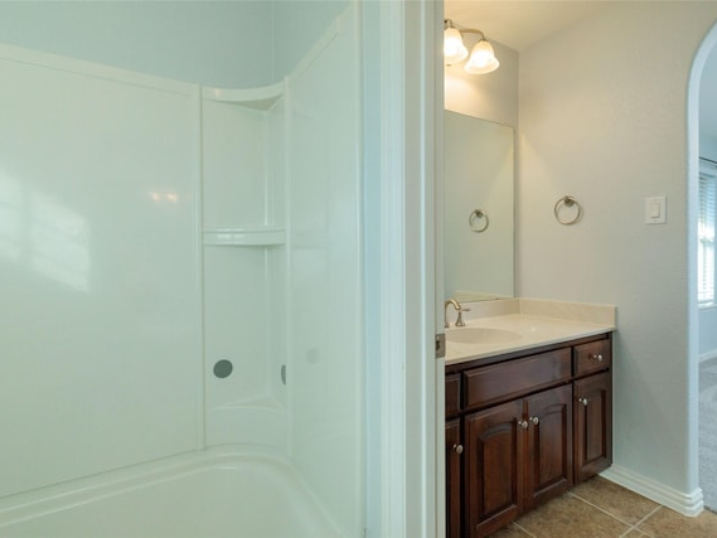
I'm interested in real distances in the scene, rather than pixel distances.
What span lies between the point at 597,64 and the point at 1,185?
106 inches

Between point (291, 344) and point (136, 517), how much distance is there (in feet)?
2.86

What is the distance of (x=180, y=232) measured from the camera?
1530 millimetres

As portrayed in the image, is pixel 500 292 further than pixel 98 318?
Yes

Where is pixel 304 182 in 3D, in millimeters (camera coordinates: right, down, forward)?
(-201, -323, 1304)

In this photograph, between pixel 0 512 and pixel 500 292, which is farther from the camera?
pixel 500 292

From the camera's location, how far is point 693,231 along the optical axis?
1.55 metres

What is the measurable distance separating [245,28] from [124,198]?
3.18 ft

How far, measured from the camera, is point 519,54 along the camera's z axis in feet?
7.16

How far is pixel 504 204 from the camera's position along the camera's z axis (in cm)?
219

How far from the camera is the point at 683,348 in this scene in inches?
61.7

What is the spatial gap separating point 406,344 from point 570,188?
1695mm

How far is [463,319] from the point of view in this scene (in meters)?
1.99

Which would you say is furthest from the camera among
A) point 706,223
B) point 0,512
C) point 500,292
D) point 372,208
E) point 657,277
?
point 706,223

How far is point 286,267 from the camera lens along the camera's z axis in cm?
146

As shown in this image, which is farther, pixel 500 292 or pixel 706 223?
pixel 706 223

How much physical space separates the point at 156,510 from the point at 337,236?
1.31 meters

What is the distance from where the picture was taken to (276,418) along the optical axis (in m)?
1.58

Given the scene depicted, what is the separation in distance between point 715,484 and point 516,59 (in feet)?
8.28

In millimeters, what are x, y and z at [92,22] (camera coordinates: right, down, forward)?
(-1040, -966, 1373)

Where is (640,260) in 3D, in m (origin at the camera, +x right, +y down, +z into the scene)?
(1.36, -0.04, 1.69)

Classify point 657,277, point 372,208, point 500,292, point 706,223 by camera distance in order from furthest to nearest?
point 706,223, point 500,292, point 657,277, point 372,208

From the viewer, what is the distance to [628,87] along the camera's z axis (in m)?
1.73
